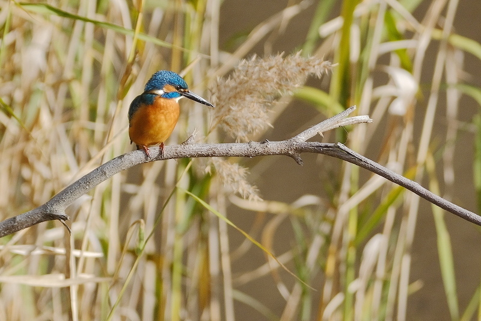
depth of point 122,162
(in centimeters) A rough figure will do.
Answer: Approximately 63 cm
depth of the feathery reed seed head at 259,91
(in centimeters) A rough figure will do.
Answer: Approximately 70 cm
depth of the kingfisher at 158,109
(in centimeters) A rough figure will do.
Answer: Approximately 81 cm
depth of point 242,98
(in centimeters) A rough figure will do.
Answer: Approximately 70 cm
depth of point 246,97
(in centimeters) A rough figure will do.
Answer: Approximately 70 cm
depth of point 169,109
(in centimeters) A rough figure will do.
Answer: Approximately 82 cm
